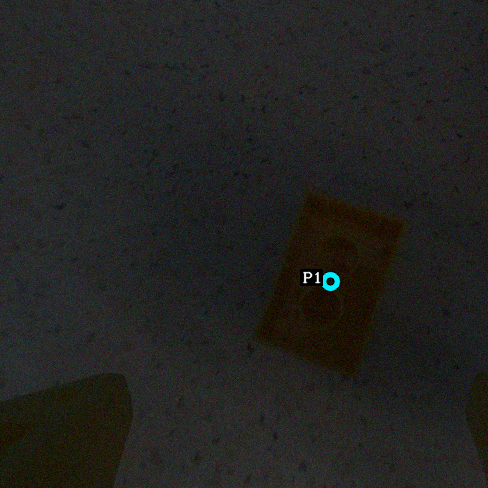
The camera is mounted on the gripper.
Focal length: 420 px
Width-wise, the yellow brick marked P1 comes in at 32 millimetres.
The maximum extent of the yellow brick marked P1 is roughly 48 millimetres.
